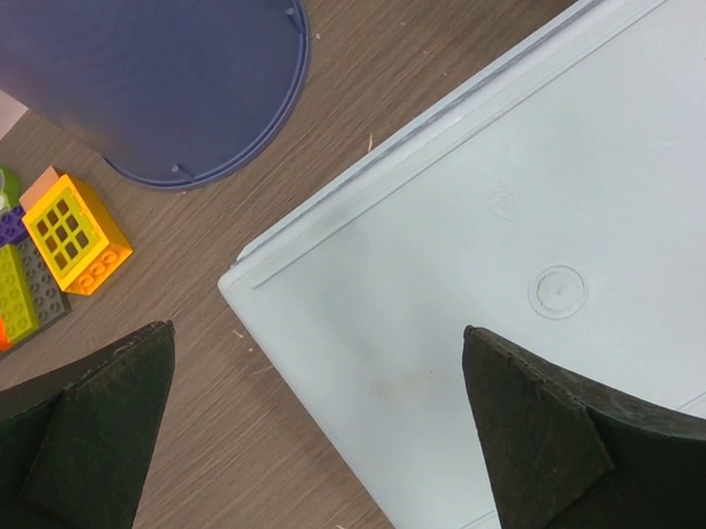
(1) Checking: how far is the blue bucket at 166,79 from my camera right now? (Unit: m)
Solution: 0.335
